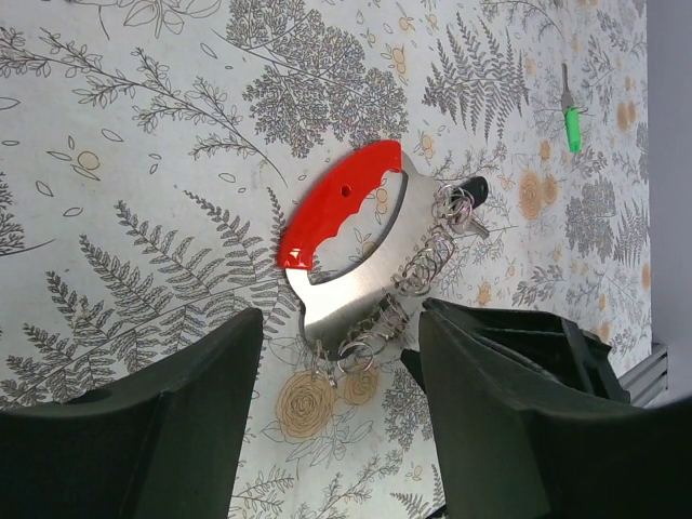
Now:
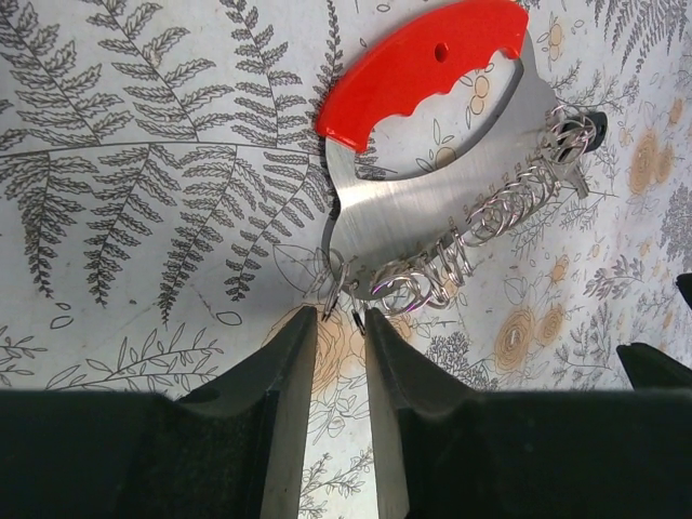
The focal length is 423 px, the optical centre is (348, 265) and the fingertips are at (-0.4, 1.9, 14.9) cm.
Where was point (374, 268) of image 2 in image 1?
[339, 339]
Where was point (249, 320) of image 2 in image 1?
[264, 393]
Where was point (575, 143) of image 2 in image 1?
[461, 210]
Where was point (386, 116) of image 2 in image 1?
[321, 241]
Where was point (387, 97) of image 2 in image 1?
[318, 230]
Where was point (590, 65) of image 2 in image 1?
[460, 149]
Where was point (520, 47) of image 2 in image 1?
[400, 164]
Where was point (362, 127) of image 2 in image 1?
[307, 254]
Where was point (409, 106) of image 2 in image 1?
[334, 230]
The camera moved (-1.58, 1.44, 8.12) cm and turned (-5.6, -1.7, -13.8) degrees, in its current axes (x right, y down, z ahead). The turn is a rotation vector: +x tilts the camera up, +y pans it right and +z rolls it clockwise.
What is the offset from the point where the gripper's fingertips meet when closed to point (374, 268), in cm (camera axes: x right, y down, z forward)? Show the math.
Same point in image 1: (339, 339)
Lens distortion: small
Without the rotation = (339, 339) rotated by (5.6, 1.7, 13.8) degrees = (339, 295)
Disparity in x = 339 - 374 = -35 px
Pixels from centre = 339 - 348 = -9 px
Depth = (focal length · move right - pixels from centre · move ahead) / disparity = (423 · (-1.58) - (-9) · 8.12) / (-35) = (-668.34 - (-73.08)) / (-35) = -595.26 / (-35) = 17.0 cm
Right of the camera = (x - centre x) · depth / focal length = (374 - 348) · 17.0 / 423 = 1.0 cm
Down from the camera = (y - centre y) · depth / focal length = (268 - 265) · 17.0 / 423 = 0.1 cm
Offset = (right, down, depth) - fingertips = (1.0, 0.1, 17.0) - (-0.4, 1.9, 14.9) = (1.4, -1.8, 2.1) cm
Between the fingers? no
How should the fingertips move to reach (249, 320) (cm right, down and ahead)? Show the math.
Same point in image 1: (264, 393)
Lens distortion: small
Without the rotation = (264, 393) rotated by (5.6, 1.7, 13.8) degrees = (256, 327)
Disparity in x = 256 - 249 = 7 px, too small to triangulate
Estimated depth ≈ 14.1 cm
Right of the camera = (x - centre x) · depth / focal length = (249 - 348) · 14.1 / 423 = -3.3 cm
Down from the camera = (y - centre y) · depth / focal length = (320 - 265) · 14.1 / 423 = 1.8 cm
Offset = (right, down, depth) - fingertips = (-3.3, 1.8, 14.1) - (-0.4, 1.9, 14.9) = (-2.9, -0.1, -0.8) cm
Between the fingers? maybe
